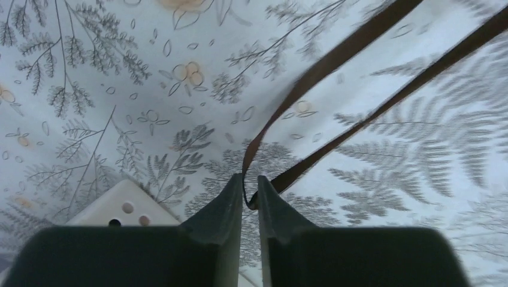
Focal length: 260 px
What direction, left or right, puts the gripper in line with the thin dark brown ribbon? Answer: right
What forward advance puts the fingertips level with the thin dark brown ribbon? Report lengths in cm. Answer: about 3.8 centimetres
